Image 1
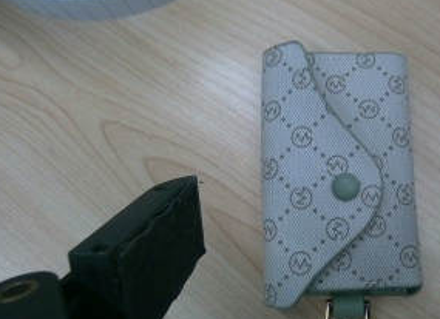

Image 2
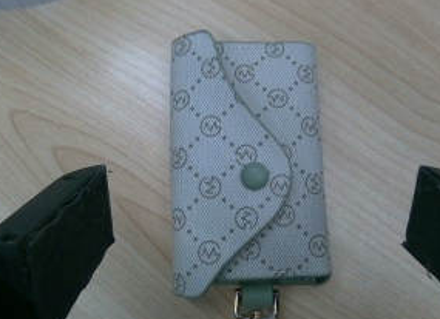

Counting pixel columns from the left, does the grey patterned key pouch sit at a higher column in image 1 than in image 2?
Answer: yes
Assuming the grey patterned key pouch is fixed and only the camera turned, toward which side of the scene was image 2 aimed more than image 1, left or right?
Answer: right
